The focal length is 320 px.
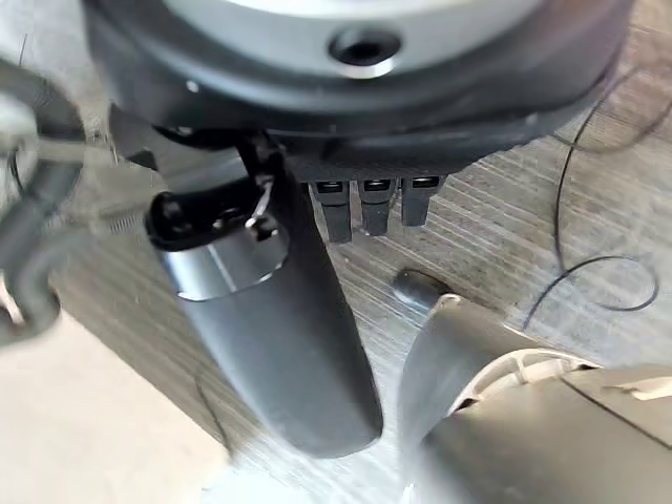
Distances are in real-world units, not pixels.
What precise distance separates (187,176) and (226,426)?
0.910 metres

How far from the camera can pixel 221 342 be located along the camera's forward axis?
0.076 meters

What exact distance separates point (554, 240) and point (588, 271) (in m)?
0.078

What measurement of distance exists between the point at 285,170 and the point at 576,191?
0.645m

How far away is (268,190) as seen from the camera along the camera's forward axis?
0.204ft

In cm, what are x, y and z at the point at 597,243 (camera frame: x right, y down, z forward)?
(45.6, -3.9, 54.3)

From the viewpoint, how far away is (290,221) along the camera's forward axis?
68mm

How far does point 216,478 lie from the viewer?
2.799 ft

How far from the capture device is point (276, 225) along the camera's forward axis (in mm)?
65

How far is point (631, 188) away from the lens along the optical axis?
51.6 centimetres

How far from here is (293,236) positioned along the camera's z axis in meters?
0.069

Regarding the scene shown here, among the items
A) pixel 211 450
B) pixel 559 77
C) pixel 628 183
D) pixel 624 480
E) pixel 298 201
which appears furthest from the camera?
pixel 211 450

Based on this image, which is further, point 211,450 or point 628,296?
point 211,450

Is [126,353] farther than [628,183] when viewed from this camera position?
Yes

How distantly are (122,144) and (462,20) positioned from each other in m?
0.060

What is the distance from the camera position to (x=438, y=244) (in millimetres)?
608

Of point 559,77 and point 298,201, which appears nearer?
point 559,77

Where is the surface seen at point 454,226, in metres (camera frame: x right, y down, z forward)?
(0.226, -0.074, 0.595)

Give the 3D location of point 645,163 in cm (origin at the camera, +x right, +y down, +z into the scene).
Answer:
(50.5, -16.7, 50.4)

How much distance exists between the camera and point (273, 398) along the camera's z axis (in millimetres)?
86

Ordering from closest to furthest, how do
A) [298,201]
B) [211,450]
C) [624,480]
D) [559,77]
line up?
[559,77] → [298,201] → [624,480] → [211,450]

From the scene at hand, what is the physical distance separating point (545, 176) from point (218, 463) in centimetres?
100.6

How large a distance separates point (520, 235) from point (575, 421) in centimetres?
46.6
